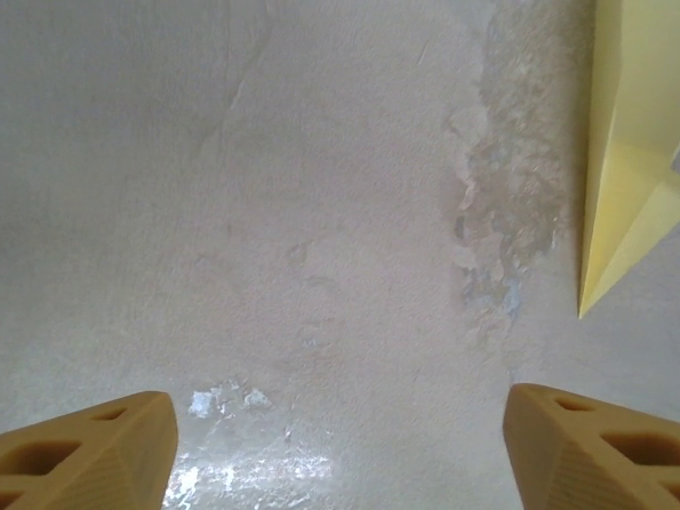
Input: What depth does the camera see pixel (290, 495) at?
Output: 17.6 centimeters
Input: How much larger is the depth of pixel (558, 256) than that of pixel (204, 105)?
Output: 10.3 centimeters
Input: Pixel (416, 146) is how far from the camera?
Output: 19.1 centimeters
